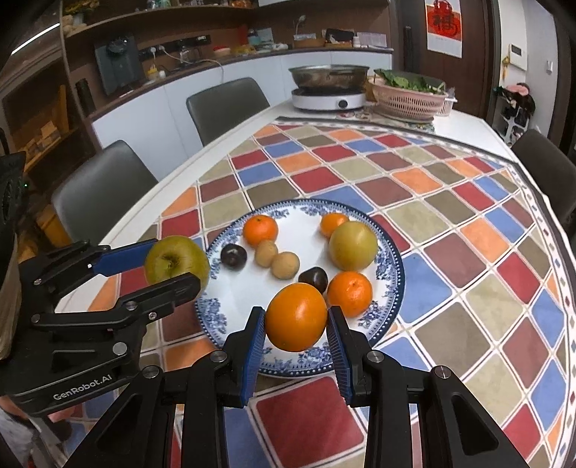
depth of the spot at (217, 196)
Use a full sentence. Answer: The spot at (217, 196) has a depth from the camera of 37.5 cm.
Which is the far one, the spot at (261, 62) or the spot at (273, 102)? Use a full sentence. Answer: Given the spot at (261, 62) and the spot at (273, 102), the farther one from the lens is the spot at (273, 102).
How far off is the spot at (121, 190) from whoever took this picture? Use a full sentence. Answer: The distance from the camera to the spot at (121, 190) is 65.0 cm.
